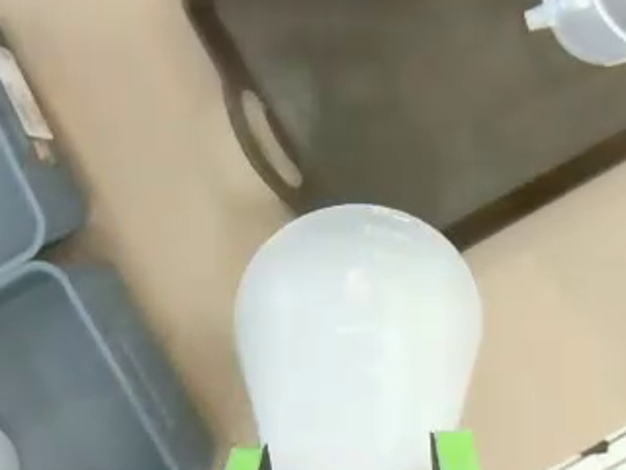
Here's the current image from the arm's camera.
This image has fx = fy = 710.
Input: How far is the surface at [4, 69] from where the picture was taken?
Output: 500 millimetres.
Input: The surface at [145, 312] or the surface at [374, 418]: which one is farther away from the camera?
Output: The surface at [145, 312].
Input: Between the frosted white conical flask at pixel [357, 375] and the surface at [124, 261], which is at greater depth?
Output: The surface at [124, 261].
